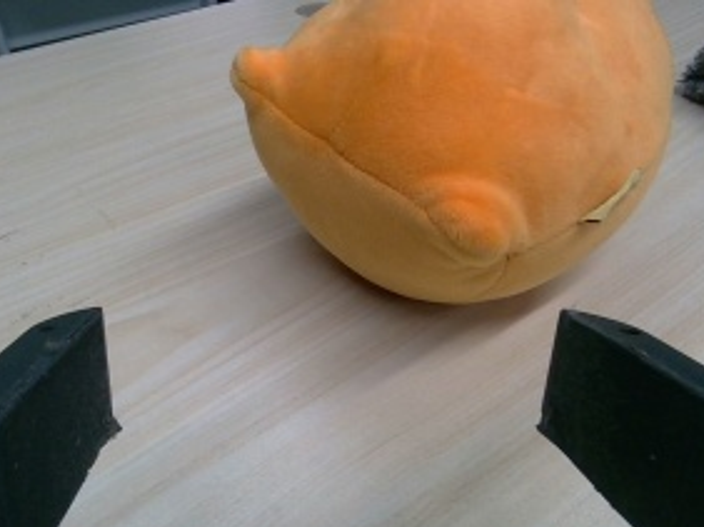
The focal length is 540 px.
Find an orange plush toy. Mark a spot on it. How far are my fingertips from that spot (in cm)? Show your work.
Where the fingertips would meet: at (325, 335), depth ≈ 11.4 cm
Orange plush toy: at (458, 118), depth ≈ 14.3 cm
Ahead = object depth - fingertip depth = 14.3 - 11.4 = 2.9 cm
Right of the fingertips ≈ 3.7 cm
Down from the fingertips ≈ -5.5 cm
Straight-line distance = sqrt(ahead^2 + right^2 + down^2) = sqrt(2.9^2 + 3.7^2 + (-5.5)^2) = 7.2 cm
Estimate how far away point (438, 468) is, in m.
0.154
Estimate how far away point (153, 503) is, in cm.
15.1
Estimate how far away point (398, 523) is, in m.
0.143
